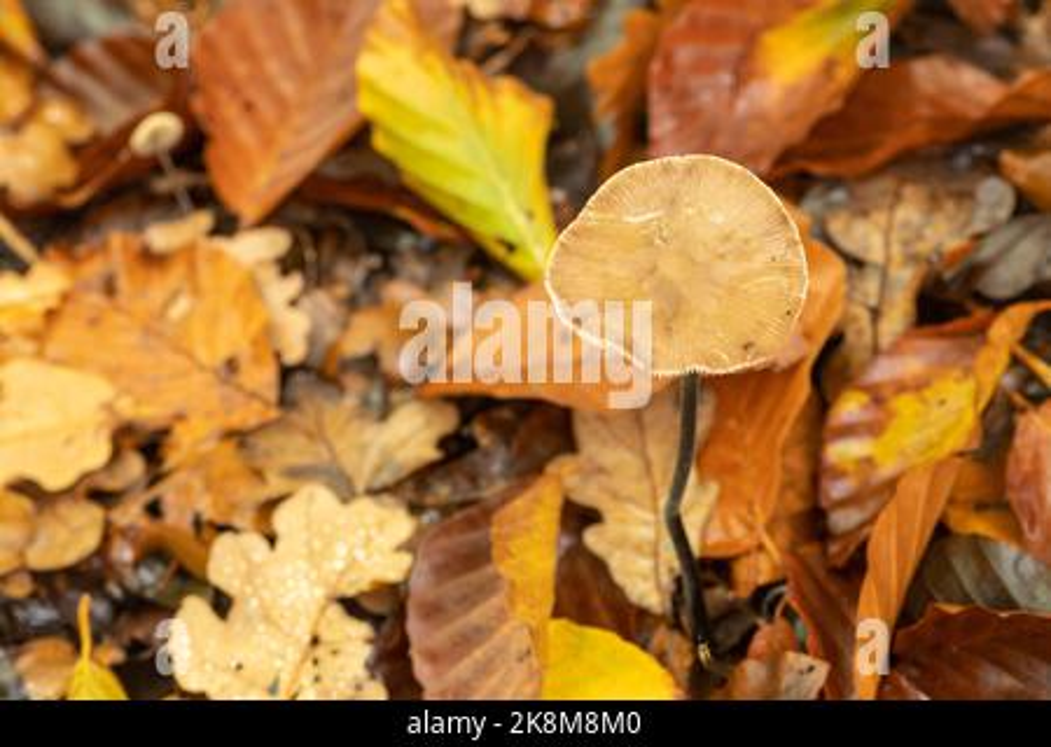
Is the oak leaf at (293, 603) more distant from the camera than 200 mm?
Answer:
Yes
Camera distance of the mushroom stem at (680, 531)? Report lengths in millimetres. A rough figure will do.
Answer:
Roughly 317 mm
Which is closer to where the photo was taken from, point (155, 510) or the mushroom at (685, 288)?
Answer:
The mushroom at (685, 288)
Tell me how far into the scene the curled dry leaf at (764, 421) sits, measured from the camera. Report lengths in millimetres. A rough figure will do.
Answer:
Roughly 339 mm
